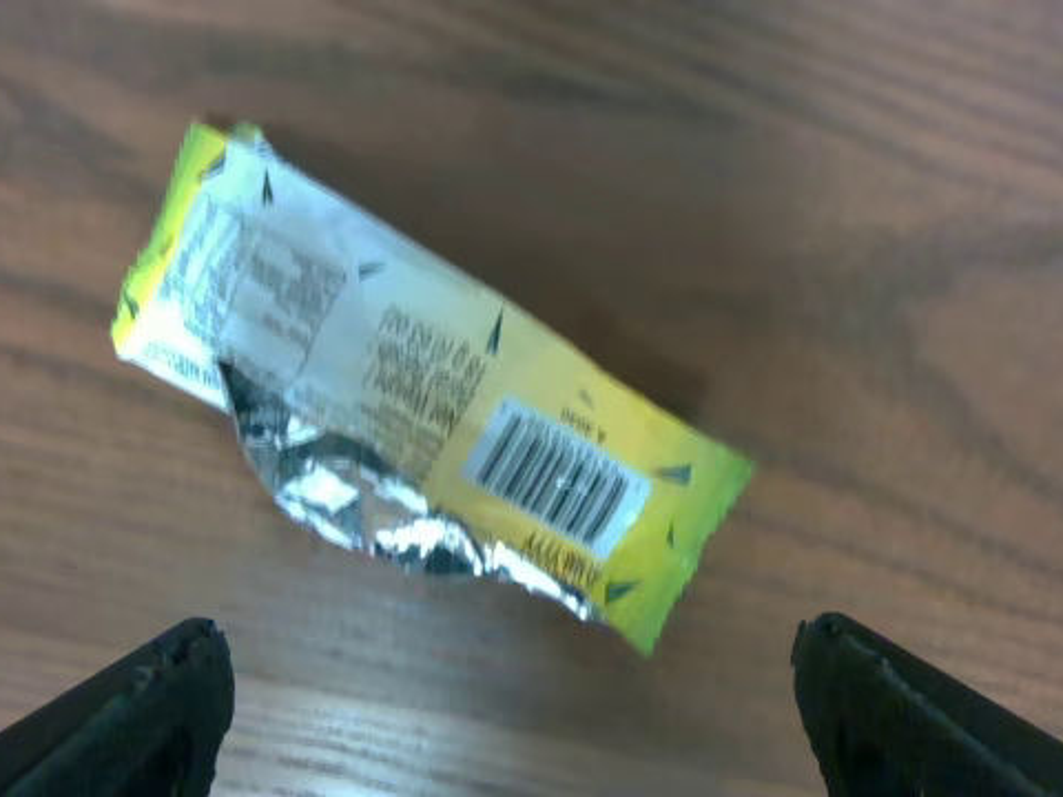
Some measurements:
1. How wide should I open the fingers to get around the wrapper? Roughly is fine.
6 cm.
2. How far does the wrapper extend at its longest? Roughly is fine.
13 cm.
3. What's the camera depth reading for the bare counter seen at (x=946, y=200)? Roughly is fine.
17 cm.
